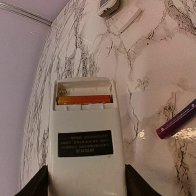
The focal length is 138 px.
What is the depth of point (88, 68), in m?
0.235
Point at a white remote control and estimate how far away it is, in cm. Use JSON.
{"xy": [86, 123], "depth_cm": 9.6}
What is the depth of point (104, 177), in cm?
7.8
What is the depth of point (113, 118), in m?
0.098
